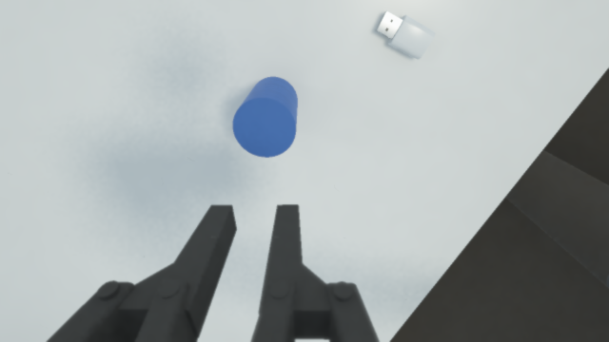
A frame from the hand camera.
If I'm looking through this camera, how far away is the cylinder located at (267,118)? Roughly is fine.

About 14 cm.

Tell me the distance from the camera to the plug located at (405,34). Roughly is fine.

About 17 cm.

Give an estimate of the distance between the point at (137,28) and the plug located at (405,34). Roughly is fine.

About 18 cm.

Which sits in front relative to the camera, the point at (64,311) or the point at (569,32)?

The point at (569,32).

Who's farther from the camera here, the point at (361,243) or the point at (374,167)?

The point at (361,243).

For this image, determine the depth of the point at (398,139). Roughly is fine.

About 21 cm.

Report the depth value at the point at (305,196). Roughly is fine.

About 24 cm.

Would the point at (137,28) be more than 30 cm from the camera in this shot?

No.

